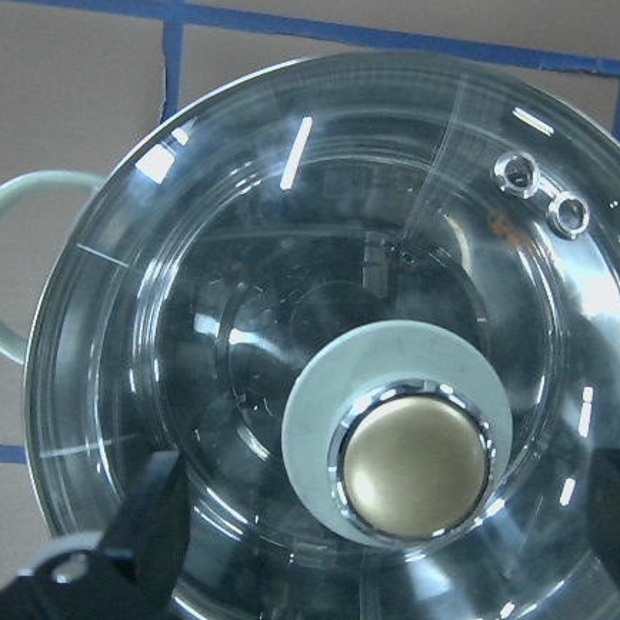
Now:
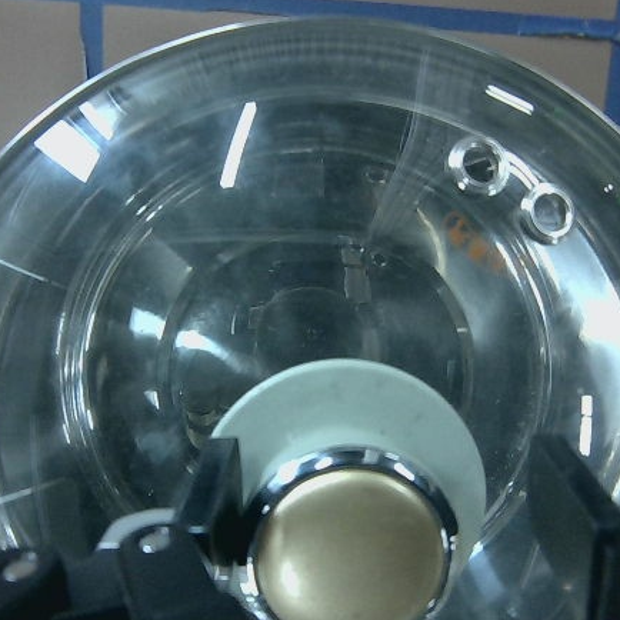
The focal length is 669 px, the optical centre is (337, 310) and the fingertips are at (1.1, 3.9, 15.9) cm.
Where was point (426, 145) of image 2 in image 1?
[456, 156]
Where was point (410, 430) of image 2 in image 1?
[457, 378]
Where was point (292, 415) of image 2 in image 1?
[364, 362]
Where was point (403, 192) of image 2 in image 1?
[433, 196]
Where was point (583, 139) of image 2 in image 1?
[598, 159]
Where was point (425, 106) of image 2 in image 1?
[461, 124]
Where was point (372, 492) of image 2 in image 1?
[431, 414]
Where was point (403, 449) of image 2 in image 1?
[454, 384]
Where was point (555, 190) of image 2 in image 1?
[575, 197]
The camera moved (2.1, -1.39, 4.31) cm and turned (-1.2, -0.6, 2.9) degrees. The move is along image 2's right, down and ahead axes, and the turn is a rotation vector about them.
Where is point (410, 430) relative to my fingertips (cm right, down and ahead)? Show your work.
In image 1: (457, 378)
Lens distortion: small
With the camera's turn undone = (457, 378) rotated by (1.2, 0.6, -2.9) degrees = (467, 358)
Parallax in y = 358 - 430 = -72 px
Pixels from centre = 358 - 310 = 48 px
Depth = (focal length · move down - pixels from centre · move ahead) / parallax = (669 · (-1.39) - 48 · 4.31) / (-72) = (-929.91 - 206.88) / (-72) = -1136.79 / (-72) = 15.8 cm
Right of the camera = (x - centre x) · depth / focal length = (410 - 337) · 15.8 / 669 = 1.7 cm
Down from the camera = (y - centre y) · depth / focal length = (430 - 310) · 15.8 / 669 = 2.8 cm
From the fingertips = (right, down, depth) - fingertips = (1.7, 2.8, 15.8) - (1.1, 3.9, 15.9) = (0.6, -1.1, -0.1) cm
Would closing now pinch that exact spot? maybe
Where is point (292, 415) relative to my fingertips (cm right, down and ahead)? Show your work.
In image 1: (364, 362)
Lens distortion: small
With the camera's turn undone = (364, 362) rotated by (1.2, 0.6, -2.9) degrees = (373, 346)
Parallax in x = 373 - 292 = 81 px
Pixels from centre = 373 - 337 = 36 px
Depth = (focal length · move right - pixels from centre · move ahead) / parallax = (669 · 2.1 - 36 · 4.31) / 81 = (1404.9 - 155.16) / 81 = 1249.74 / 81 = 15.4 cm
Right of the camera = (x - centre x) · depth / focal length = (292 - 337) · 15.4 / 669 = -1.0 cm
Down from the camera = (y - centre y) · depth / focal length = (415 - 310) · 15.4 / 669 = 2.4 cm
From the fingertips = (right, down, depth) - fingertips = (-1.0, 2.4, 15.4) - (1.1, 3.9, 15.9) = (-2.1, -1.5, -0.5) cm
Would closing now pinch that exact spot? maybe
